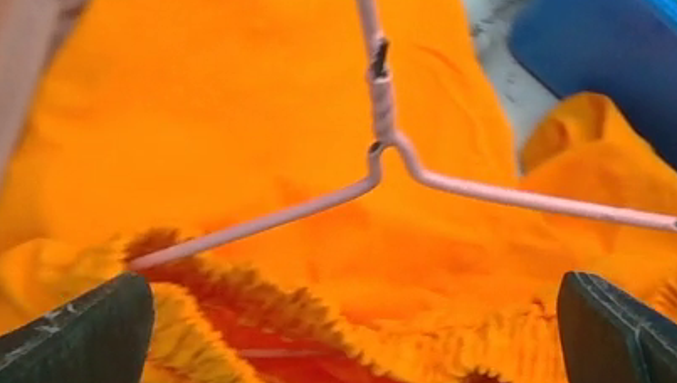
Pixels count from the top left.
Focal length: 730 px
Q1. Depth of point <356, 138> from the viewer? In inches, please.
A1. 15.8 inches.

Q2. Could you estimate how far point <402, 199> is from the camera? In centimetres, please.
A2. 39.1 centimetres.

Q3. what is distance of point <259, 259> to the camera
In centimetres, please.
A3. 35.5 centimetres.

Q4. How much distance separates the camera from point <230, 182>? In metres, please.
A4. 0.350 metres.

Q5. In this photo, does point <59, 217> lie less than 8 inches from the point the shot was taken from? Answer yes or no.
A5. No.

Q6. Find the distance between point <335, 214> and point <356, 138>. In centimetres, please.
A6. 5.0 centimetres.

